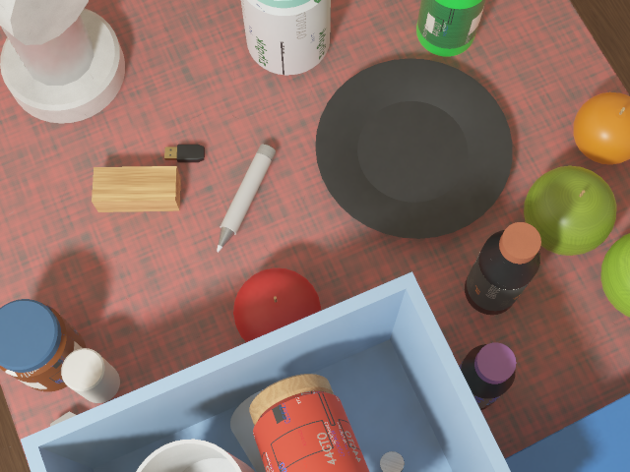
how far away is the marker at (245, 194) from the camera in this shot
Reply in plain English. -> 87.7 cm from the camera.
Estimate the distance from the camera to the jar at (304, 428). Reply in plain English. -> Looks like 67.1 cm.
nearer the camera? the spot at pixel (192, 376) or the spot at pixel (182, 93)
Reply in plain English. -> The spot at pixel (192, 376) sits closer.
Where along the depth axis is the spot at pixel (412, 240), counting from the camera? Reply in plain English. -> The depth is 87.8 cm.
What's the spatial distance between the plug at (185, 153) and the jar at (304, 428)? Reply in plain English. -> Somewhere around 33.3 cm.
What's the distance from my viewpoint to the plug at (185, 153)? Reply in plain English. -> It's about 89.8 cm away.
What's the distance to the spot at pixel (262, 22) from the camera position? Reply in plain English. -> About 84.7 cm from the camera.
